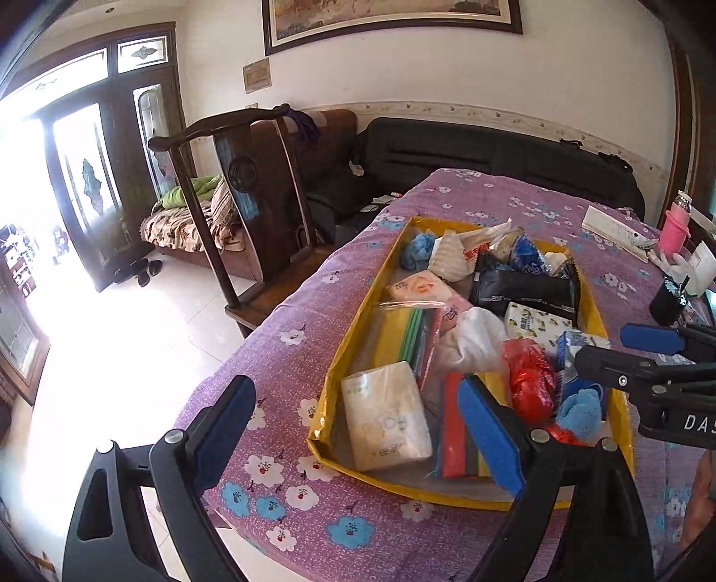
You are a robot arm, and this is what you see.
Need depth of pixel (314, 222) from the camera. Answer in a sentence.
The range from the camera to pixel (314, 222) is 53.3 inches.
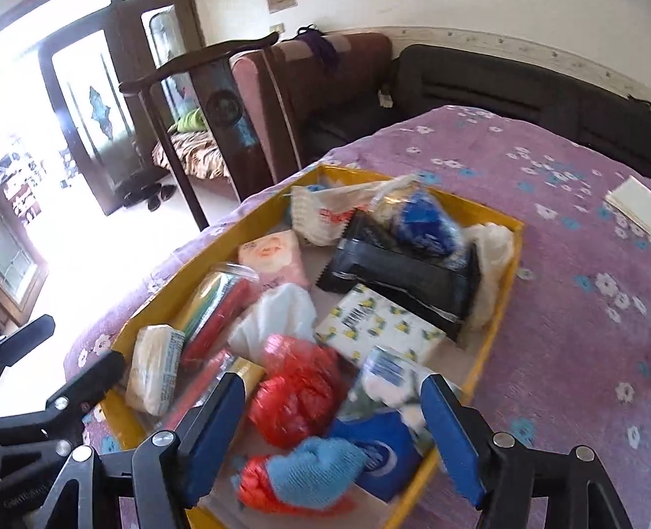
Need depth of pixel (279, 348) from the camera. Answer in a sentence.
The range from the camera to pixel (279, 348) is 6.8 inches.
